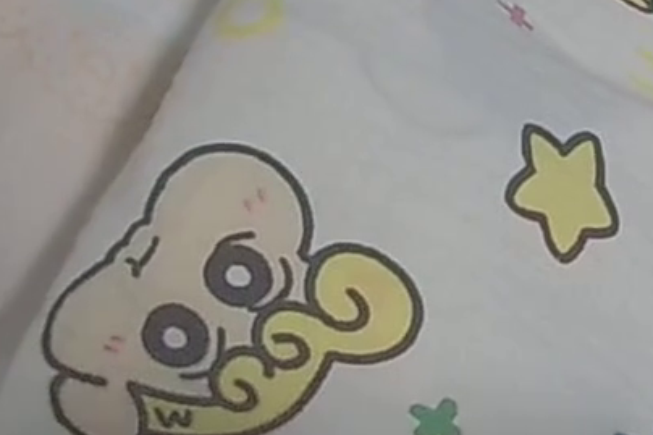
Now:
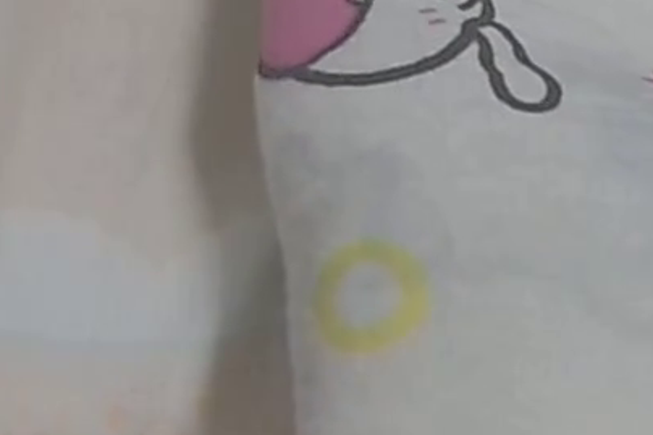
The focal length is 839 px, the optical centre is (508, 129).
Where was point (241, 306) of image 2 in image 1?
[183, 39]
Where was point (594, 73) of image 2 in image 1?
out of view
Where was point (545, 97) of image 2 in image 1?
out of view
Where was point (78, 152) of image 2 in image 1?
out of view
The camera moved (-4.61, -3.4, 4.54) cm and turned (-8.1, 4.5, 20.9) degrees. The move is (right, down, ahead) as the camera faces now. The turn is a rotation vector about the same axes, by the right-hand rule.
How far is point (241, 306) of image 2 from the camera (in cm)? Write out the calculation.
Same point in image 1: (183, 39)
Lens distortion: too large to triangulate
Depth ≈ 10.0 cm
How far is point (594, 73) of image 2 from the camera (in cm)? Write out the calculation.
Same point in image 1: out of view, so can't triangulate
Depth ≈ 9.9 cm
